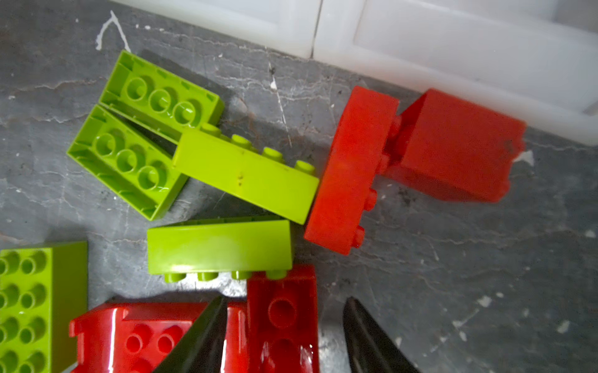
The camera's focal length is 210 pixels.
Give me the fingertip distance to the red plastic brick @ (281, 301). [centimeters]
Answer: 0.3
